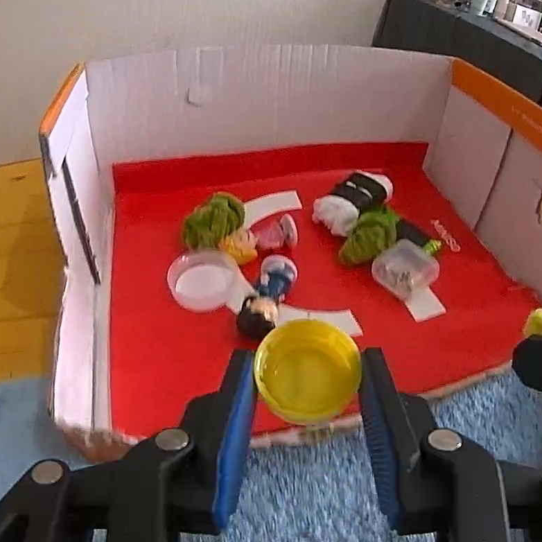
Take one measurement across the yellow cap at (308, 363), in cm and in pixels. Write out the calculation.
True size ≈ 3.0 cm
Edges: (306, 319), (311, 426)
Size in the image = √((311 - 306)² + (426 - 319)²) = 107 px
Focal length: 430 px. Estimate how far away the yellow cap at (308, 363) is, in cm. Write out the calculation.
Depth = focal length · true size / size in the image = 430 · 3.0 / 107 = 12.1 cm
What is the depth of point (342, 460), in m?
0.176
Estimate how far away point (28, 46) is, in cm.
88.2
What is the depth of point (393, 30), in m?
1.158
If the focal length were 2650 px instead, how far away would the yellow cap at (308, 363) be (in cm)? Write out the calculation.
Depth = focal length · true size / size in the image = 2650 · 3.0 / 107 = 74.3 cm
